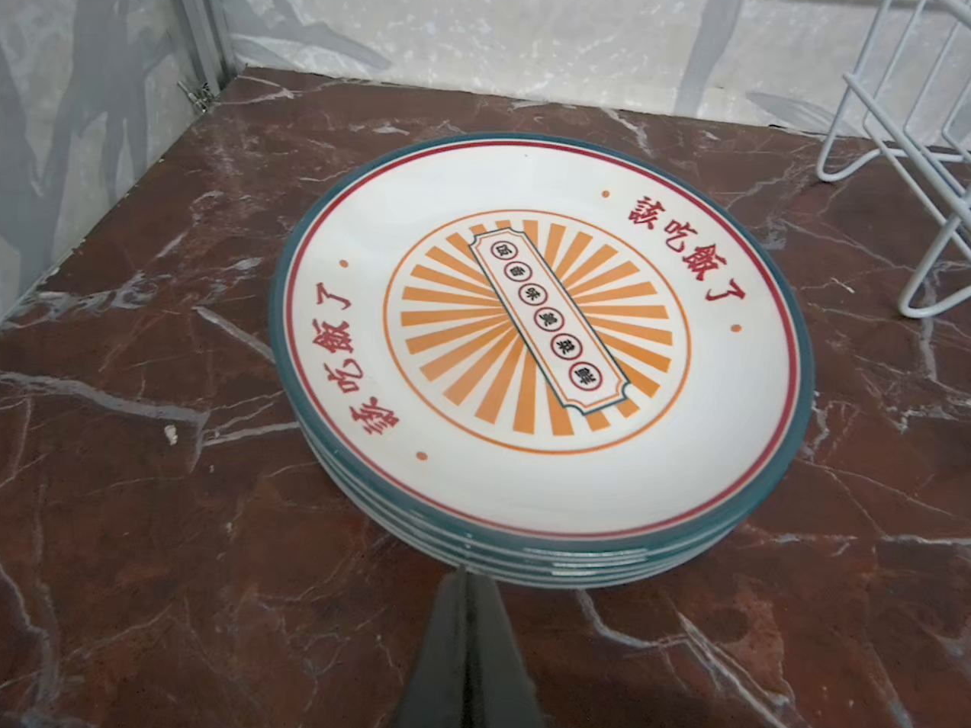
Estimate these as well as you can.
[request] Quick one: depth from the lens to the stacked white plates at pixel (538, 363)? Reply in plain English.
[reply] The picture puts the stacked white plates at pixel (538, 363) at a depth of 19.6 cm.
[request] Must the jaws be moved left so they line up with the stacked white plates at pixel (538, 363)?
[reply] No.
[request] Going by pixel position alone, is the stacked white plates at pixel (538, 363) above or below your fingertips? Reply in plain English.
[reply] In the picture, the stacked white plates at pixel (538, 363) is above the fingertips.
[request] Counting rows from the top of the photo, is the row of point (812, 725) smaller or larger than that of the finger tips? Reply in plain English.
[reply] The row number is larger for point (812, 725).
